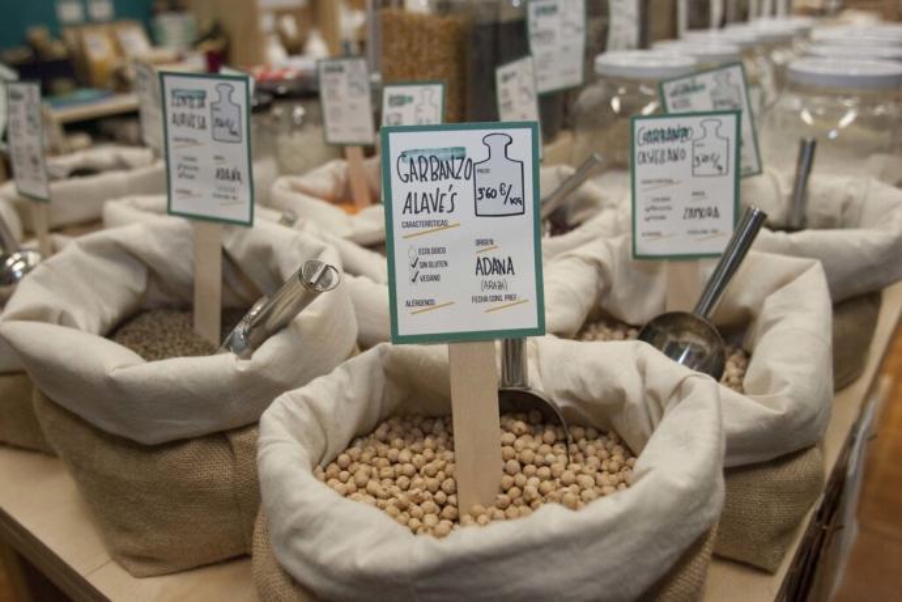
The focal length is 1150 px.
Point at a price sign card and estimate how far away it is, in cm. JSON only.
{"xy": [463, 230], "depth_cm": 98.1}
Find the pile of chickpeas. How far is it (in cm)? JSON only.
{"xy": [432, 483], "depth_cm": 106.1}
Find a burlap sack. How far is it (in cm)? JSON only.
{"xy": [770, 371], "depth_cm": 110.3}
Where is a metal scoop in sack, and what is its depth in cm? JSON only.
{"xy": [697, 323], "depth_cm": 124.8}
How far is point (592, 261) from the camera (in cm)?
132.3
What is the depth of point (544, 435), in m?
1.100
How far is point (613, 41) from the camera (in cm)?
210.6
